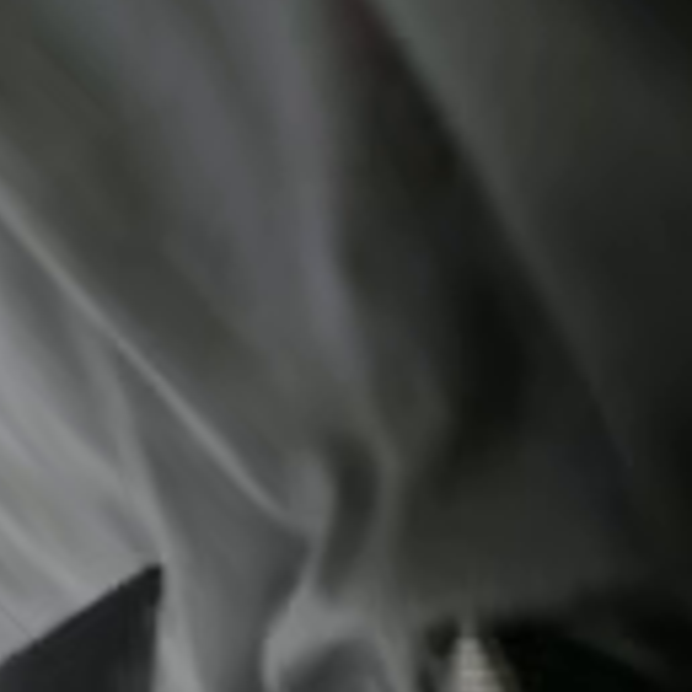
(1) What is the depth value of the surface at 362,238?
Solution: 0.143 m, roughly.
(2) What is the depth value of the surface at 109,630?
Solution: 0.161 m, roughly.
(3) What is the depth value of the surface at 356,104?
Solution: 0.135 m, roughly.
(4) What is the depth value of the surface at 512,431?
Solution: 0.145 m, roughly.
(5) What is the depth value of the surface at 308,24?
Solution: 0.132 m, roughly.
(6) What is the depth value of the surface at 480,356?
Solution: 0.141 m, roughly.
